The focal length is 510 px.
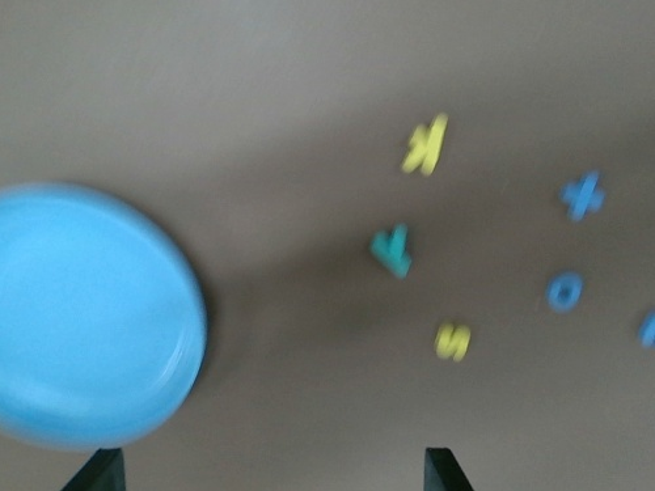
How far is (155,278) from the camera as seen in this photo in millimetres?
357

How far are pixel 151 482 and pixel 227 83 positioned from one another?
1.093ft

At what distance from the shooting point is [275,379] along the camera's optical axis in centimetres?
40.1

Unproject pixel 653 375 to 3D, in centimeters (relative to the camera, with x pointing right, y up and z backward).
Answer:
(27.2, -10.9, -42.8)

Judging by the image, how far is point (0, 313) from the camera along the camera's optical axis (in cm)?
35.9

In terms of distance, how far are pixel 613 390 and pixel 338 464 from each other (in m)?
0.24

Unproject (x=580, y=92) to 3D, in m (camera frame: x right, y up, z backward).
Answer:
(0.173, 0.105, -0.356)

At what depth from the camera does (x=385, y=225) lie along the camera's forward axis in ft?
1.22

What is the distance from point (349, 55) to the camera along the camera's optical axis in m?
0.34

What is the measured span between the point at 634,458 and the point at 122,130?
0.50m

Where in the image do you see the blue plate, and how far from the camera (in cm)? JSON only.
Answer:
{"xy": [60, 314], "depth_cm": 36.3}

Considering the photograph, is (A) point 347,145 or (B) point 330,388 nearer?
(A) point 347,145

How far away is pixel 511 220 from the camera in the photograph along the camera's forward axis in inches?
14.92

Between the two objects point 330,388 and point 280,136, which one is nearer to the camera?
point 280,136

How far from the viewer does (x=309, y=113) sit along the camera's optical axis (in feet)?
1.13

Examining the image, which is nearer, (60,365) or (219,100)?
(219,100)

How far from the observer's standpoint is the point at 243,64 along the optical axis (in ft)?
1.09

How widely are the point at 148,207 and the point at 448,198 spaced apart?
21.3 cm
